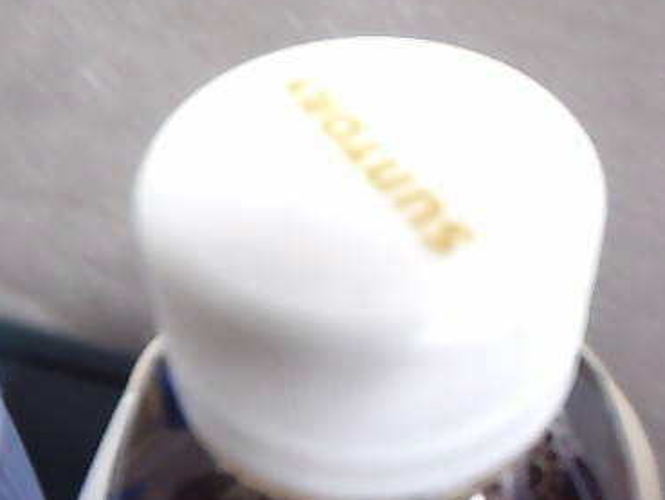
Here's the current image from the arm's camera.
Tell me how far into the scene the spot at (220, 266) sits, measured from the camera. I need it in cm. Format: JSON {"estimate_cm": 5.0}
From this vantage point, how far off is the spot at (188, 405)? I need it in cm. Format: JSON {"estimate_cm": 5.2}
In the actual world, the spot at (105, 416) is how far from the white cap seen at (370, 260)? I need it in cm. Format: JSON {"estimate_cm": 27.1}
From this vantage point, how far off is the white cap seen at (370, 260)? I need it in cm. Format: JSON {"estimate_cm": 4.9}
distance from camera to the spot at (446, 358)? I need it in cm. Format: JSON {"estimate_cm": 4.8}
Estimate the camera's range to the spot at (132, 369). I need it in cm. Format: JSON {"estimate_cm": 30.5}
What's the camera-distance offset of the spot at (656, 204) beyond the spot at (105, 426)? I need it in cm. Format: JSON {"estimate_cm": 7.0}
